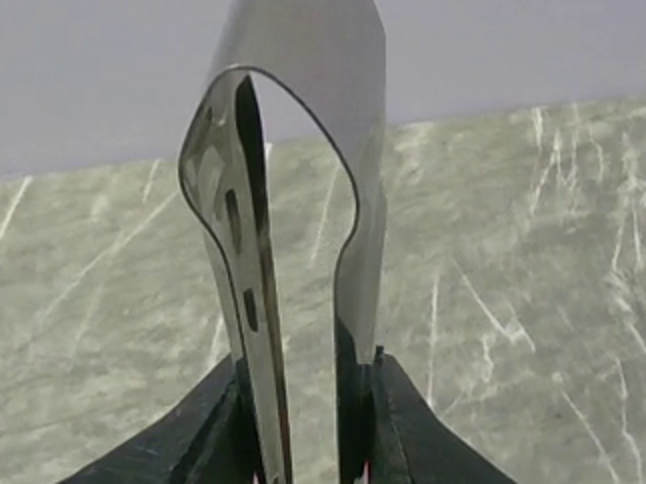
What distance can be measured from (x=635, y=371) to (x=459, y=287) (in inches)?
3.82

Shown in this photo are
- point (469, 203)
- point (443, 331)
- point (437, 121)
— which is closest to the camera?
point (443, 331)

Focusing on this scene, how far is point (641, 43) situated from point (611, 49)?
16mm

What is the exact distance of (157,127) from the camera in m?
0.464

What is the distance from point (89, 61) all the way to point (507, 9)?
21.9cm

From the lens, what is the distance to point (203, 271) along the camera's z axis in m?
0.439

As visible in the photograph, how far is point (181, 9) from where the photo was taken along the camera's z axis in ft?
1.290

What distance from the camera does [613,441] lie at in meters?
0.366

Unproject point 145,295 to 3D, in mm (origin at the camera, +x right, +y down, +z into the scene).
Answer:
(-98, 30, 436)

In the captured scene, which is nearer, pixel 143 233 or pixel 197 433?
pixel 197 433

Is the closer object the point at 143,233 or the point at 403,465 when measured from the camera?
the point at 403,465

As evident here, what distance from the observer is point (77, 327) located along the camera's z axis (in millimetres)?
430

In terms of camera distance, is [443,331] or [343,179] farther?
[343,179]

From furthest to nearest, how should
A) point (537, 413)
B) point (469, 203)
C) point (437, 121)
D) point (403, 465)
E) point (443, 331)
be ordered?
point (437, 121)
point (469, 203)
point (443, 331)
point (537, 413)
point (403, 465)

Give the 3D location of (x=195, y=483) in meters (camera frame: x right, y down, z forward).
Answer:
(-0.015, 0.029, 0.093)

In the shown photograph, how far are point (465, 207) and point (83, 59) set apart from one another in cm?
22.0

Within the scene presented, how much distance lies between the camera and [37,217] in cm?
47.1

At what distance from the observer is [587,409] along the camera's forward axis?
0.375m

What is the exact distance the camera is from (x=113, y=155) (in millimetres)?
480

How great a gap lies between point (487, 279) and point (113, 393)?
0.205 m

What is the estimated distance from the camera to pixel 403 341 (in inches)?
15.89

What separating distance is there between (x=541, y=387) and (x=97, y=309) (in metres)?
0.240

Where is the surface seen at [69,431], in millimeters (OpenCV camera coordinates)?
(-130, 97, 401)
